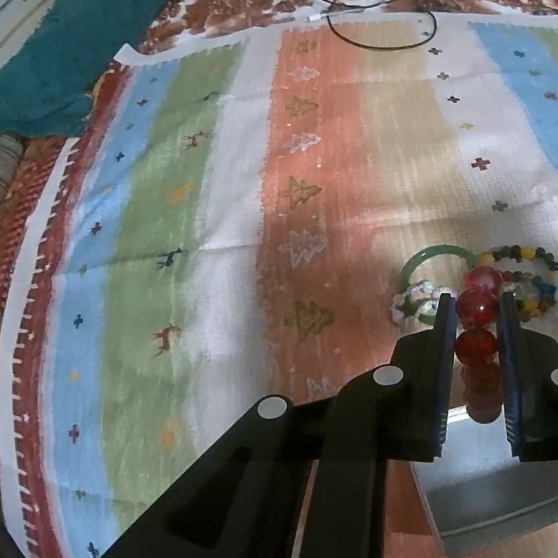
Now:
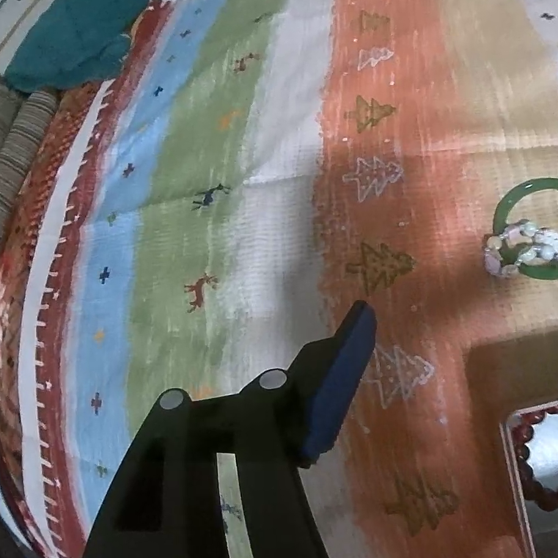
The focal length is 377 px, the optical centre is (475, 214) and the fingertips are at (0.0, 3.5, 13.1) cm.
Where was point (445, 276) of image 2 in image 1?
[360, 326]
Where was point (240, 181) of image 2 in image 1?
[196, 246]
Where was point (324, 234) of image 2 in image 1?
[266, 294]
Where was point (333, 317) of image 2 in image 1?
[275, 360]
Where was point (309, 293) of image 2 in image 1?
[256, 341]
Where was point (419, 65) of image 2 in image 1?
[341, 149]
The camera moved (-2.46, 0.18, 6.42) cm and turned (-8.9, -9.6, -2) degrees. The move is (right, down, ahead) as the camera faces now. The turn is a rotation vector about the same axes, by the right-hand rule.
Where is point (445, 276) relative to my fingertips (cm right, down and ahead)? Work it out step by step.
Match in image 1: (360, 326)
Lens distortion: too large to triangulate
Estimated depth ≈ 23.1 cm
Right of the camera = (x − centre x) × depth / focal length = (445 − 475) × 23.1 / 377 = -1.8 cm
Down from the camera = (y − centre y) × depth / focal length = (276 − 214) × 23.1 / 377 = 3.8 cm
From the fingertips = (right, down, depth) − fingertips = (-1.8, 3.8, 23.1) − (0.0, 3.5, 13.1) = (-1.8, 0.3, 10.0) cm
Between the fingers? no
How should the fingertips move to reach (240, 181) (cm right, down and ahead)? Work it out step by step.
Match in image 1: (196, 246)
Lens distortion: too large to triangulate
Estimated depth ≈ 25.1 cm
Right of the camera ≈ -18.2 cm
Down from the camera ≈ -2.6 cm
From the fingertips = (right, down, depth) − fingertips = (-18.2, -2.6, 25.1) − (0.0, 3.5, 13.1) = (-18.2, -6.1, 12.0) cm
Between the fingers? no
